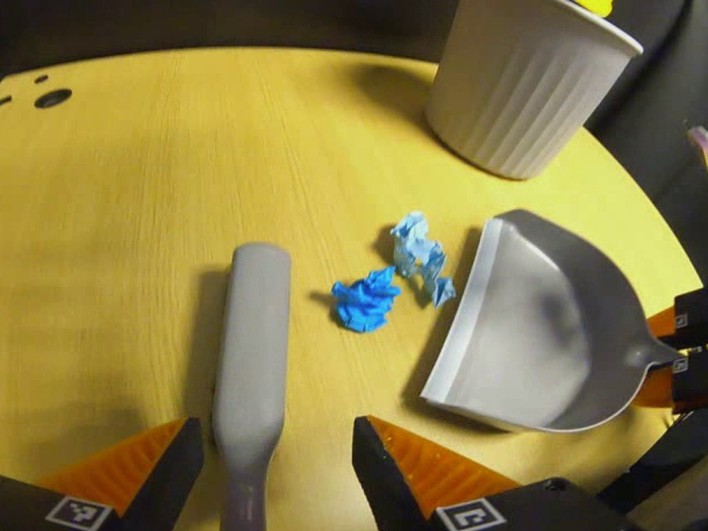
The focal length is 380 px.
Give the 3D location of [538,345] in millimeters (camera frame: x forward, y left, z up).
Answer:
(289, -163, -77)

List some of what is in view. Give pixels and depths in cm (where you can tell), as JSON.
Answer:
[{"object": "yellow wooden table", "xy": [61, 238], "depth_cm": 23.3}, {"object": "grey small broom", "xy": [249, 354]}, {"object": "white ribbed garbage bin", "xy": [526, 81], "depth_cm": 30.9}, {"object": "grey dustpan", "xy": [537, 331], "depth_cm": 29.7}]

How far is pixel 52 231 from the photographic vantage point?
0.765 feet

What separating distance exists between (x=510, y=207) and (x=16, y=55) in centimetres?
70.1

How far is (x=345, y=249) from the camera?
300 millimetres

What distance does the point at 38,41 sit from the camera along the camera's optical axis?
0.275 meters

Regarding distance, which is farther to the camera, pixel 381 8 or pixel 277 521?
pixel 381 8

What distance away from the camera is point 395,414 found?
232 mm

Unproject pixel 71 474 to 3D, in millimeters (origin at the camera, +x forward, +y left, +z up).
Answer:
(76, 86, -80)

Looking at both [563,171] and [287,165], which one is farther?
[563,171]

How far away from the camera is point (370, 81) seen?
0.487 meters

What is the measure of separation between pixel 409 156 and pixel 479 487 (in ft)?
1.242

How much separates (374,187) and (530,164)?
8.33 inches

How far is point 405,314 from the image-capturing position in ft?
0.912

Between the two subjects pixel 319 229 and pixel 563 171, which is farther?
pixel 563 171

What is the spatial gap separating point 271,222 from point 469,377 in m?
0.209

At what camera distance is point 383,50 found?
1.781 ft

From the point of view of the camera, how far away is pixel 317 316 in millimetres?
258
